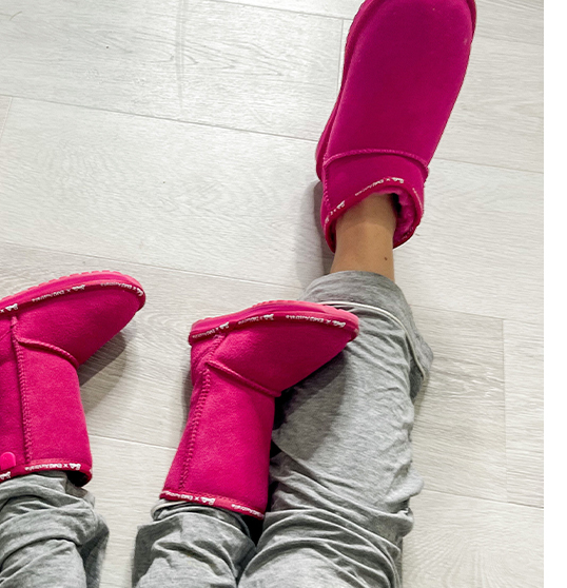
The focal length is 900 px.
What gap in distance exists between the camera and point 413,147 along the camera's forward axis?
93 cm

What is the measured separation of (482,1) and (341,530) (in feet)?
2.38

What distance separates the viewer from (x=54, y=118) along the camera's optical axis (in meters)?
1.04

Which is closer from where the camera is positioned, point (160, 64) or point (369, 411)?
point (369, 411)

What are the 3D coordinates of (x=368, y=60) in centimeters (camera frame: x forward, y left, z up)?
(93, -8, 23)

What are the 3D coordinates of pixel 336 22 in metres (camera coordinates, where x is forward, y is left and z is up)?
(1.11, -0.06, 0.32)

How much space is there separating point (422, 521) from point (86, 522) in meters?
0.32

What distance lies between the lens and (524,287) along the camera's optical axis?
0.98m

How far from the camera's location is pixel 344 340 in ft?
2.67

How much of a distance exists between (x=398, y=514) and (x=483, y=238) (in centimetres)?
38

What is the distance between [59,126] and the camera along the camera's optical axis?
1031mm

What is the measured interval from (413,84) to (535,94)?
24 cm

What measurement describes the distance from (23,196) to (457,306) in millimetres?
483

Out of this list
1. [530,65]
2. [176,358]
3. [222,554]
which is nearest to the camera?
[222,554]

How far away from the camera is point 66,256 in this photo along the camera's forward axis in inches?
37.6

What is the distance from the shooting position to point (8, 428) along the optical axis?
0.79m

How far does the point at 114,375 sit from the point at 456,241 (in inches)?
15.8

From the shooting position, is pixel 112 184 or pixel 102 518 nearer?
pixel 102 518

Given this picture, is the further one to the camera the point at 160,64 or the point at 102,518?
the point at 160,64

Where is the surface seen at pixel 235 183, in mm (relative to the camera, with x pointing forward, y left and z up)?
(1011, 53, 119)

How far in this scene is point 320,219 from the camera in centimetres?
99

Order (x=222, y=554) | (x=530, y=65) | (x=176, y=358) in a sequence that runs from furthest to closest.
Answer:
(x=530, y=65)
(x=176, y=358)
(x=222, y=554)

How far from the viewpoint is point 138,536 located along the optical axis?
774 millimetres
